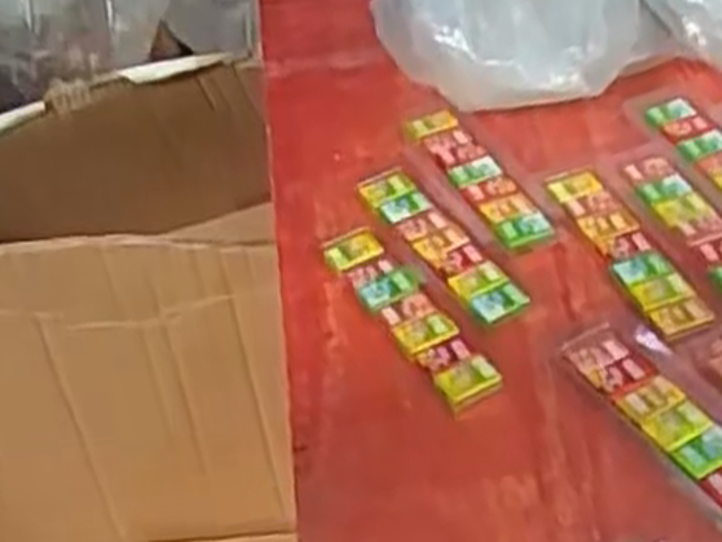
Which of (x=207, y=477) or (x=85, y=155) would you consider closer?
(x=207, y=477)

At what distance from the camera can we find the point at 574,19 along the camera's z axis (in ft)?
2.312

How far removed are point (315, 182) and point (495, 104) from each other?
105 mm

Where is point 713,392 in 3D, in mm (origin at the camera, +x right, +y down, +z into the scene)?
(146, 50, 484)

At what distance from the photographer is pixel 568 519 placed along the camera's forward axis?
0.455 m

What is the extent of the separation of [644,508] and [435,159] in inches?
9.46

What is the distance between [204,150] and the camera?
3.651ft

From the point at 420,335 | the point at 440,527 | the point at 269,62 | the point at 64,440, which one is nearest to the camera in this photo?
the point at 440,527

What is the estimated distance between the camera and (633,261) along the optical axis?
54.8 cm

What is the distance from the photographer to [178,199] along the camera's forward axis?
1.162 meters

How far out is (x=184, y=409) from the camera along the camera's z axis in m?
0.819

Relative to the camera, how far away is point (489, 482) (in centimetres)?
47.5

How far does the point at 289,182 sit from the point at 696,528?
0.283m

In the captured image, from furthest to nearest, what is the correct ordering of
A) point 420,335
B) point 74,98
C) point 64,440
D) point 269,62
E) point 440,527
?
point 74,98
point 64,440
point 269,62
point 420,335
point 440,527

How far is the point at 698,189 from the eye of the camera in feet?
1.924

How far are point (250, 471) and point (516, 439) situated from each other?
40.1cm

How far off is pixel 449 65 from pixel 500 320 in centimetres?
15.1

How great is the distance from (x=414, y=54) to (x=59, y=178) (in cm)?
60.3

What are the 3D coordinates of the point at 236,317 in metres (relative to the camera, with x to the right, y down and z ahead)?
(-0.081, 0.030, 0.768)

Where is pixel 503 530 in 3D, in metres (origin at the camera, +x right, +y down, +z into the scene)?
(0.055, 0.100, 0.455)

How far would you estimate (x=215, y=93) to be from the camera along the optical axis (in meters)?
1.086

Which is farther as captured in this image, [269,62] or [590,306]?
[269,62]

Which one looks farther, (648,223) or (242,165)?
(242,165)
